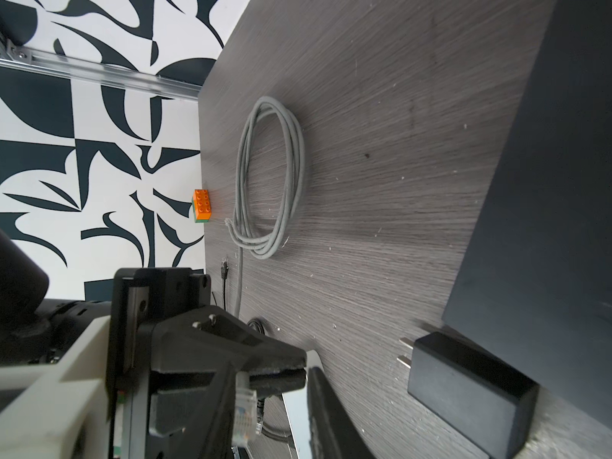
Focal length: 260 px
Prompt: From the camera, how far is pixel (504,335), in millimeters? Roughly is fine.
Response: Around 129mm.

Prompt: Find the distance between pixel (570,268) and the camera. [millimeters] Roughly is fine.
Response: Around 112mm.

Prompt: distance camera pixel (403,112)
[millimeters] Roughly is fine.
Response: Around 191mm.

Prompt: For this photo, is pixel (297,67) or pixel (486,206) closer to the camera?
Response: Pixel (486,206).

Prompt: What is the distance between pixel (406,48) and pixel (570,268), measured point to point, in millimeters? Roughly is fine.
Response: Around 154mm.

